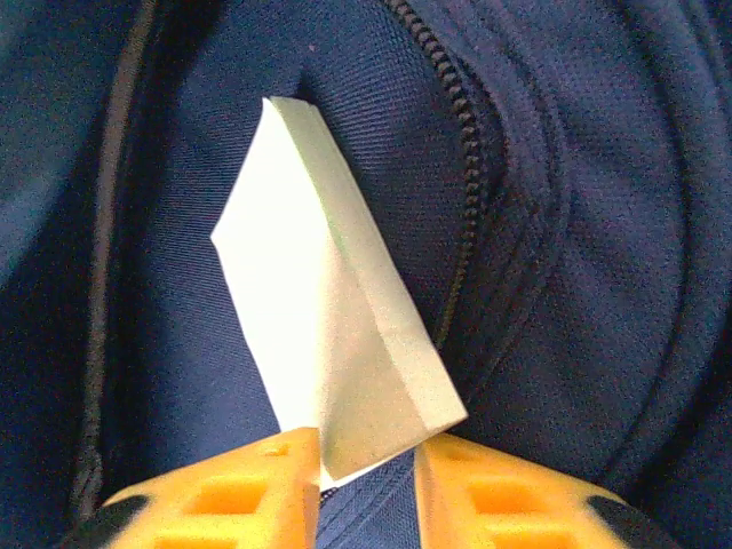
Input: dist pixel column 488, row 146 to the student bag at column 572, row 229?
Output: 19 millimetres
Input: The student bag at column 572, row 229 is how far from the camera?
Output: 71 millimetres
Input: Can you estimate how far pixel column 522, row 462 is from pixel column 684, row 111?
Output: 58 millimetres
